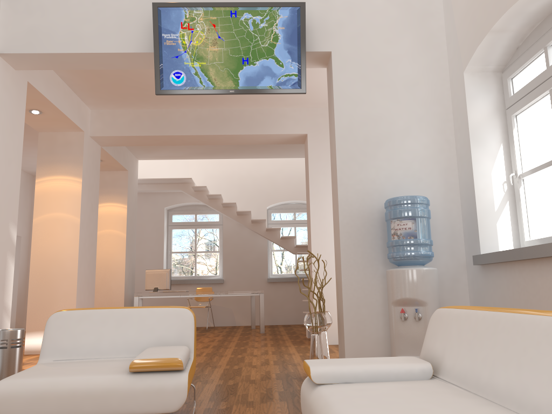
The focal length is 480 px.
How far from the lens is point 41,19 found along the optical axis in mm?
4548

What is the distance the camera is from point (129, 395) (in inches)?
91.6

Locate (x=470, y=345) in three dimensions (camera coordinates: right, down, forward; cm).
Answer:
(76, 54, 187)

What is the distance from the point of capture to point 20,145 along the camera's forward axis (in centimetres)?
489

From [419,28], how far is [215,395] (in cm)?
379

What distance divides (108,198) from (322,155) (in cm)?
424

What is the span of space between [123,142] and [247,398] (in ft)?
16.1

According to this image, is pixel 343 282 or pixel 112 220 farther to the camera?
pixel 112 220

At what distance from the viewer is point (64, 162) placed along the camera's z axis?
260 inches

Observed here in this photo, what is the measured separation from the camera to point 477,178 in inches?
161

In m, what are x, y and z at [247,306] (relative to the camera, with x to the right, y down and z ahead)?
(-0.62, 2.18, 10.40)

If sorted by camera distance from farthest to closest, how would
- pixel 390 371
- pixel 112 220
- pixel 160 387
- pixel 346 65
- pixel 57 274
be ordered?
pixel 112 220, pixel 57 274, pixel 346 65, pixel 160 387, pixel 390 371

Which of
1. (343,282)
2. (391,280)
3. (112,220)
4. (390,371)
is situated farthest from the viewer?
(112,220)

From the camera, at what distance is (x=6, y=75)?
15.2 feet

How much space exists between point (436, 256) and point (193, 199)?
7.32m

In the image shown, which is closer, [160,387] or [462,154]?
[160,387]

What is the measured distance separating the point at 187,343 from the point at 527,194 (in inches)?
117

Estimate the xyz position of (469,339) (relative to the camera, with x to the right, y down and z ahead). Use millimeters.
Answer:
(769, 527, 1896)

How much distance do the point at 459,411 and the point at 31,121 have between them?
6.31 metres

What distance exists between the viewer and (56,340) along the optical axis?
2.90 meters

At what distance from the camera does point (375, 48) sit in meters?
4.60

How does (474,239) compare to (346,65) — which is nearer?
(474,239)

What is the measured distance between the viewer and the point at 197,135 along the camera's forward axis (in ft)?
22.8
